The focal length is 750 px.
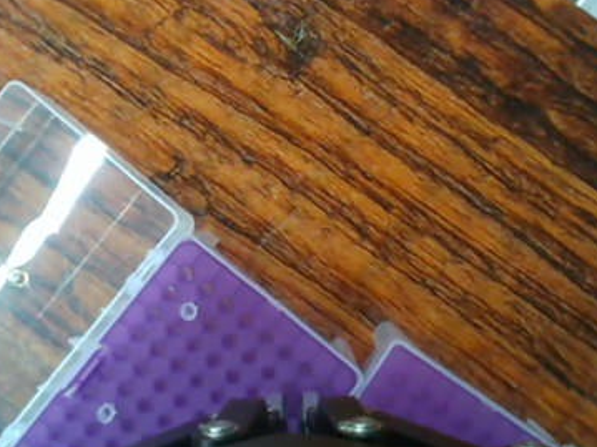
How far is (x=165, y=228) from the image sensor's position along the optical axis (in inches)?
12.09

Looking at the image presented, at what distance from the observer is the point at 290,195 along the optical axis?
1.012ft

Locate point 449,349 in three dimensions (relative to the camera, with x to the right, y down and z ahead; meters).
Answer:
(0.062, 0.052, 0.311)

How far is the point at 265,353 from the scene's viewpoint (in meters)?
0.265

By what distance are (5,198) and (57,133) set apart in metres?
0.034

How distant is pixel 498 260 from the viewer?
1.013 ft

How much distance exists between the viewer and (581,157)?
306 millimetres

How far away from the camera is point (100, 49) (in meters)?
0.306

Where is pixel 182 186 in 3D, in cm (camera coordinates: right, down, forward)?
(-4.8, -1.5, 30.9)

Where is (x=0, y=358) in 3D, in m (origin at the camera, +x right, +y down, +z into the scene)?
(-0.122, 0.055, 0.311)

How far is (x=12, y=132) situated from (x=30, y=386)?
104 mm

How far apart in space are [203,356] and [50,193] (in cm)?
10.0

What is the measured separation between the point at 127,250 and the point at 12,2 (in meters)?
0.111

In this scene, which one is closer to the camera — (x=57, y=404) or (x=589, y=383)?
(x=57, y=404)

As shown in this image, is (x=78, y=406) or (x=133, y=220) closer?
(x=78, y=406)

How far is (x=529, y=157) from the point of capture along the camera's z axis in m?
0.306

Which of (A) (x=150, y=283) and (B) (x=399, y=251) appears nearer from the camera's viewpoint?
(A) (x=150, y=283)

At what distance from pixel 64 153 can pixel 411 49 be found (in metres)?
0.148

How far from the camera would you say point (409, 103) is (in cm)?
30.6

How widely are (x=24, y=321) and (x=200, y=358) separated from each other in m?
0.091

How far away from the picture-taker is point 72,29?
306 millimetres
